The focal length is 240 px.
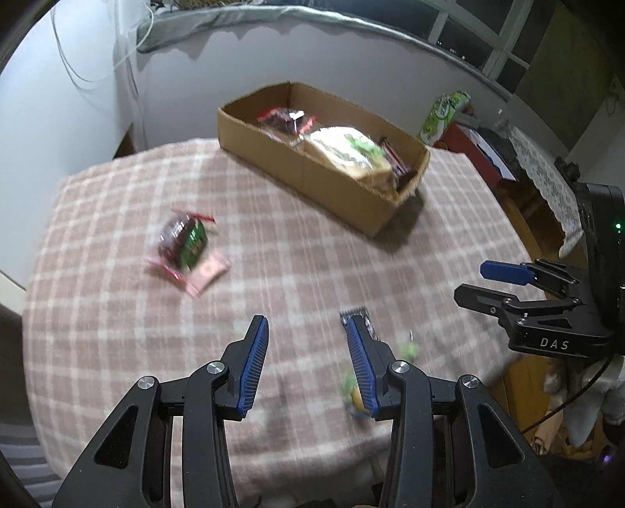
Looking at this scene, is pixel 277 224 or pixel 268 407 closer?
pixel 268 407

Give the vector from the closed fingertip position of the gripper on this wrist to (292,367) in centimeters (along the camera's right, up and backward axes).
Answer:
(-1.3, -5.5, -5.7)

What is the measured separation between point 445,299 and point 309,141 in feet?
0.848

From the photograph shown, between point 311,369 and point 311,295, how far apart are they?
0.069m

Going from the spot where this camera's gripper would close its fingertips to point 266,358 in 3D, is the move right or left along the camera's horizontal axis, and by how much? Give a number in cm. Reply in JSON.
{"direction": "left", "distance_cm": 3.4}

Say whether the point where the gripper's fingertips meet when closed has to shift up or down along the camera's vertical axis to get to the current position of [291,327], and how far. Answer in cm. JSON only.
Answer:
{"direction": "down", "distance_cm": 2.4}

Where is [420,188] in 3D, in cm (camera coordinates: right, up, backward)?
(17.6, 11.2, -33.6)

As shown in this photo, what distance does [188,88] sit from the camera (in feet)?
1.679

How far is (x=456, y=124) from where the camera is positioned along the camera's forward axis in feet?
2.299

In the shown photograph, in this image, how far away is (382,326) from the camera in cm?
21.8

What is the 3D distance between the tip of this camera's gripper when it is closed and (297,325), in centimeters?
8.0

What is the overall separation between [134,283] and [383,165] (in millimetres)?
312

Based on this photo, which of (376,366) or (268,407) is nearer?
(376,366)

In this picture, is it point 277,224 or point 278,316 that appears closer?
point 278,316

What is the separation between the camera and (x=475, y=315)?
24.0cm

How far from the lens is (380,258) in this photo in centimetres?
25.8

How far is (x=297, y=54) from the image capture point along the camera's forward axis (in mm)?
510

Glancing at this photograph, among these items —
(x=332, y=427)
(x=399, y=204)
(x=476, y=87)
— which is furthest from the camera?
(x=476, y=87)

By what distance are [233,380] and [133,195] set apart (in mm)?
288

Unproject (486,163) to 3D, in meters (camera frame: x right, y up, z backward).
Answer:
(0.613, 0.328, -0.607)

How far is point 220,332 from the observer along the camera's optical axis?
0.190 m

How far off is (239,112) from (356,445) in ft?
1.369

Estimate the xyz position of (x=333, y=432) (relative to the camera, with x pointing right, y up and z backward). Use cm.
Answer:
(2.2, -14.5, -16.3)

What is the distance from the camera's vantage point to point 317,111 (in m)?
0.348

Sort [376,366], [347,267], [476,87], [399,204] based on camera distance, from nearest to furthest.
[376,366] → [399,204] → [347,267] → [476,87]

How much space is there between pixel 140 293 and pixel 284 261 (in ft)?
0.492

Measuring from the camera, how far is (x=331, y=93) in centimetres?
65.6
